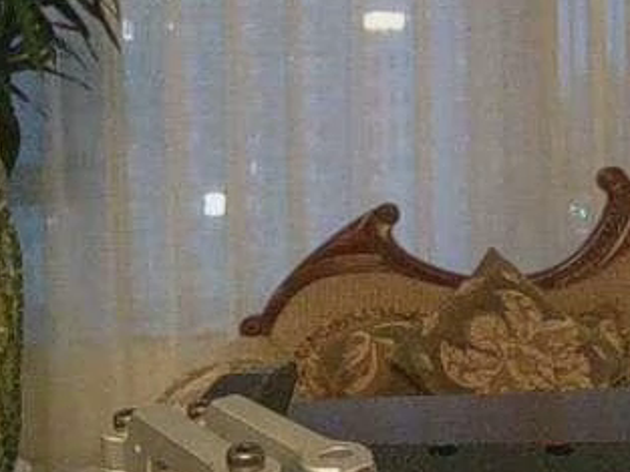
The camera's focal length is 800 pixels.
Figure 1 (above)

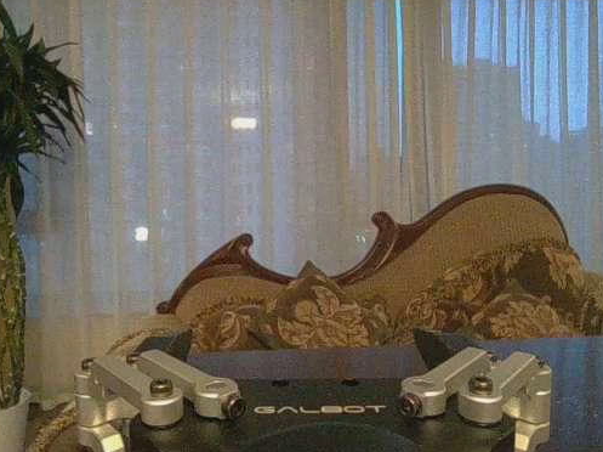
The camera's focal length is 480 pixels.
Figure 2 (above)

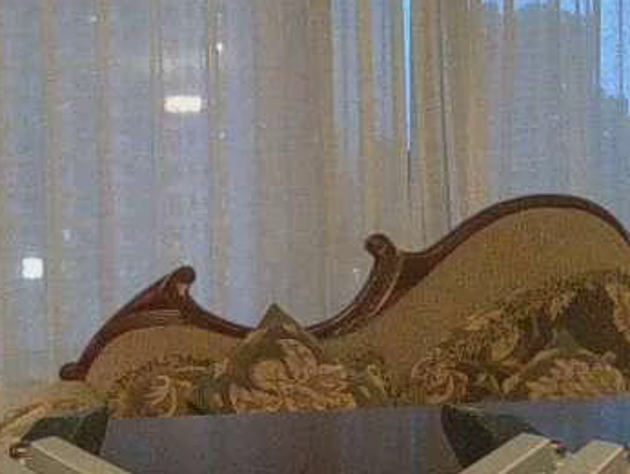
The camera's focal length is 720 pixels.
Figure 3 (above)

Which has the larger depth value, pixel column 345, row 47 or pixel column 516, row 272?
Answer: Pixel column 345, row 47
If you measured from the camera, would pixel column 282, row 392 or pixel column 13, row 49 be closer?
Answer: Pixel column 282, row 392
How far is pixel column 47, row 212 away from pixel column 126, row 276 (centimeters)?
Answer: 36cm
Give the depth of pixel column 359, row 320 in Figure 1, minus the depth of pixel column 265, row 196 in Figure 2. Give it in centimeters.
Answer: -87cm
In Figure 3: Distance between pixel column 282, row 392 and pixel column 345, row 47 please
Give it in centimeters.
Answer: 151cm
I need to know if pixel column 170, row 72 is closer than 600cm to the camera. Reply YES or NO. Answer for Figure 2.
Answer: YES
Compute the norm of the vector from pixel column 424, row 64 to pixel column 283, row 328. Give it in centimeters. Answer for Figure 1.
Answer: 105cm
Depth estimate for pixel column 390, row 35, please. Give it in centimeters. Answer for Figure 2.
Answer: 259cm
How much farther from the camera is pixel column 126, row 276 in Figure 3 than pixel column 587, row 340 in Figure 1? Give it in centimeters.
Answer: 102cm
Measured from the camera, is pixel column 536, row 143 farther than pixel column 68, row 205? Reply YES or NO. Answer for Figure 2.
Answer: YES
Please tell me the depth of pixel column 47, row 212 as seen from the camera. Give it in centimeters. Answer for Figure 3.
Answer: 251cm
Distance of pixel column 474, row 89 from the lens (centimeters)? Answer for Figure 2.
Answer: 270cm
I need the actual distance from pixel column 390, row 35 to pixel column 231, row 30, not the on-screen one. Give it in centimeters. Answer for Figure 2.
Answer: 85cm
